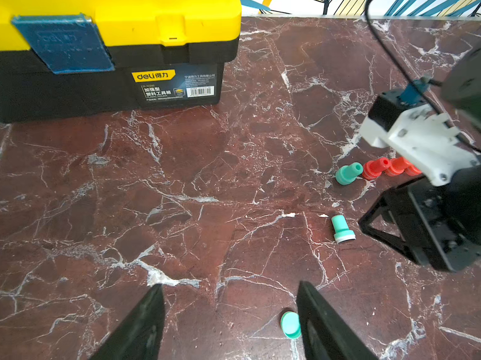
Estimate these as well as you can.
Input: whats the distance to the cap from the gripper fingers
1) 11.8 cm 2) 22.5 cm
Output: 2)
